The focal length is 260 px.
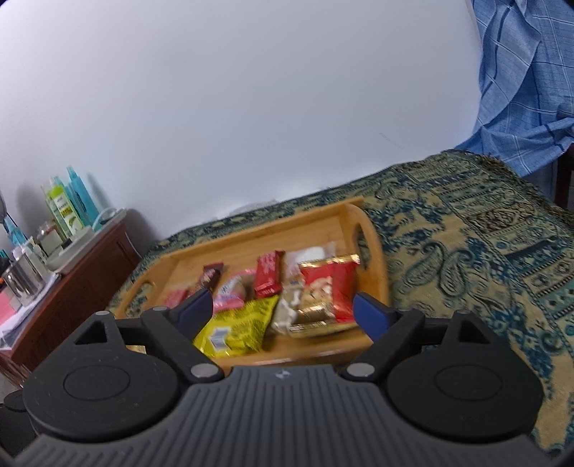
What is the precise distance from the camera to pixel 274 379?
5.4cm

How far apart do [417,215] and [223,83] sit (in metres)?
0.471

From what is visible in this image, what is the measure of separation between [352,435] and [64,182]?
0.882m

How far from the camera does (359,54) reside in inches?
18.24

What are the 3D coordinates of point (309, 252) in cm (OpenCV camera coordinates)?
(3.1, 2.8, 31.5)

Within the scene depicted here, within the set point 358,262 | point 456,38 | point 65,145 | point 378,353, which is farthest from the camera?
point 65,145

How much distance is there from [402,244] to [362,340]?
6.15 inches

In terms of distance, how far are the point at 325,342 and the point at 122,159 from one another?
26.97 inches

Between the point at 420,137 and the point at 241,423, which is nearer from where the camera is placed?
the point at 241,423

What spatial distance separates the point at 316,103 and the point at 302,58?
0.106m

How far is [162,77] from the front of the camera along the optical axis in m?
0.508

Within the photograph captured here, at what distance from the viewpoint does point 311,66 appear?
487 millimetres

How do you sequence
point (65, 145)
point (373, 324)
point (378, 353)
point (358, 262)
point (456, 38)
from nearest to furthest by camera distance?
1. point (378, 353)
2. point (373, 324)
3. point (358, 262)
4. point (456, 38)
5. point (65, 145)

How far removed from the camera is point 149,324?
3.02 inches

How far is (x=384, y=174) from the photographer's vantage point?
0.520 meters

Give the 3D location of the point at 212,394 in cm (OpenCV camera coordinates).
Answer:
(-1.5, 3.5, 4.8)

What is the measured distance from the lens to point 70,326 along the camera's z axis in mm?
386

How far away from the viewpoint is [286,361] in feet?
0.646

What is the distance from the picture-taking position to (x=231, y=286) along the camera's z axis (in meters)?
0.301

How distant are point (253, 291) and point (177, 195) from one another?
1.512 feet

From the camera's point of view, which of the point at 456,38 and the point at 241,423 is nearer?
the point at 241,423

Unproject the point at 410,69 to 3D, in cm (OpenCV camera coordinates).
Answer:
(27.8, -35.1, 46.5)

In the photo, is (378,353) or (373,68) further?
(373,68)
